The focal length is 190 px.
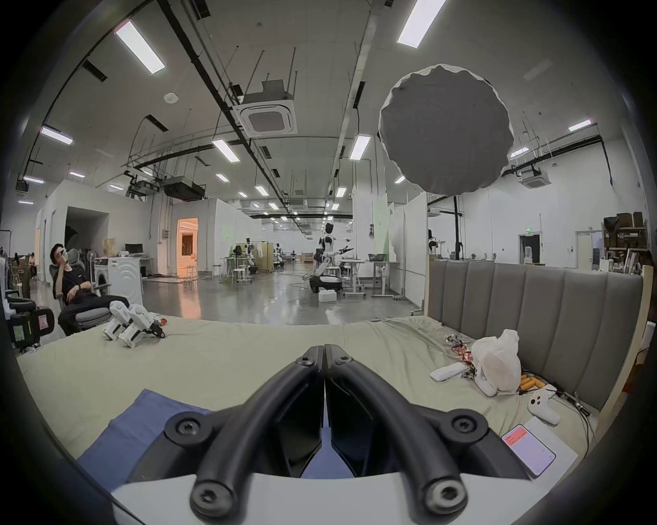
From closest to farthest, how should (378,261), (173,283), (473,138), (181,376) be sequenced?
(181,376) < (473,138) < (378,261) < (173,283)

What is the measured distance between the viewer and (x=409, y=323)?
3.116ft

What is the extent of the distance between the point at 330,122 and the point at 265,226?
14.451ft

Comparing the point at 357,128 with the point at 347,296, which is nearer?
the point at 347,296

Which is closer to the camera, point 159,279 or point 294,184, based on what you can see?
point 159,279

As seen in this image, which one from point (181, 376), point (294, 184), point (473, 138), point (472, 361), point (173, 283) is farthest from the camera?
point (294, 184)

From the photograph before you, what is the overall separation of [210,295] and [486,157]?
480.8cm

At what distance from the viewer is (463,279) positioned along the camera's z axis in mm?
758

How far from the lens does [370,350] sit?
710 millimetres

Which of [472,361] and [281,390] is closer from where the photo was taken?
[281,390]

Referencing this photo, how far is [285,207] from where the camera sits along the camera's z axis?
23.839 ft

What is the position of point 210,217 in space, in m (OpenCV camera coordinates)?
(-4.311, -1.668, 6.099)

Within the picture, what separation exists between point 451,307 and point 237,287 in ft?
15.863

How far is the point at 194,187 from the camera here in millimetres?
5526

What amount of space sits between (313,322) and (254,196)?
6.782 m

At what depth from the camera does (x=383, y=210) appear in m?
3.932

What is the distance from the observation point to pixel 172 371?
1.446ft

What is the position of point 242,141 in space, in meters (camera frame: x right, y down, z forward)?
(-2.037, -2.850, 3.691)

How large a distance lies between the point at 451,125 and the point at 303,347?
1361mm

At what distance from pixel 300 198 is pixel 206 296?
551.8cm

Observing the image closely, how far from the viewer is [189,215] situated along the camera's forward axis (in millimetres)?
5973

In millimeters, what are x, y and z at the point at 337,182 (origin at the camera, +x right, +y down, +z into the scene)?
(318, -3115, 7081)

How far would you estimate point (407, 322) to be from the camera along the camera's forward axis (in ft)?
3.149
